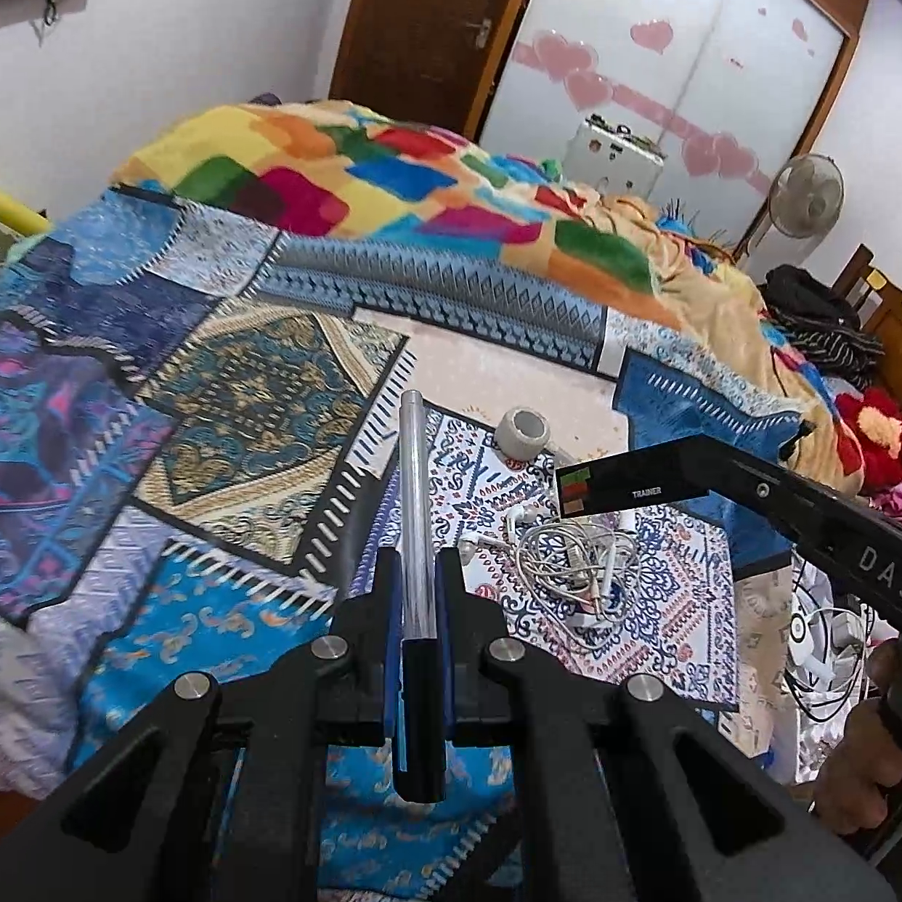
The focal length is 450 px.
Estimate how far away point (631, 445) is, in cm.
37.4
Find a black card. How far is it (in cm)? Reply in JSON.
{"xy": [631, 484], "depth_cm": 17.0}
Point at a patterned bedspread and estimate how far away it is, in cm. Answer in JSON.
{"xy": [246, 389], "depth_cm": 31.7}
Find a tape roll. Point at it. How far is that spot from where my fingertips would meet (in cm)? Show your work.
Where the fingertips would meet: at (419, 566), depth ≈ 13.1 cm
Tape roll: at (523, 433), depth ≈ 33.2 cm
Ahead = object depth − fingertip depth = 33.2 − 13.1 = 20.1 cm
Right of the fingertips ≈ 7.9 cm
Down from the fingertips ≈ -4.8 cm
Total distance = √(ahead² + right² + down²) = √(20.1² + 7.9² + (-4.8)²) = 22.1 cm
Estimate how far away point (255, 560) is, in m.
0.239
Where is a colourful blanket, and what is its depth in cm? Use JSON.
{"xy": [391, 179], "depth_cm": 57.8}
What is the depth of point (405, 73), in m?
1.859
